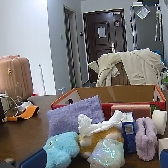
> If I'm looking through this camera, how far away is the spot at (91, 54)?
5.1 metres
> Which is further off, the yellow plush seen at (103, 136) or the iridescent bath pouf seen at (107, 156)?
the yellow plush
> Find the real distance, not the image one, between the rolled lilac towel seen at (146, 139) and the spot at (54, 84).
3.0 metres
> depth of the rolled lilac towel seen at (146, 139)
0.3 metres
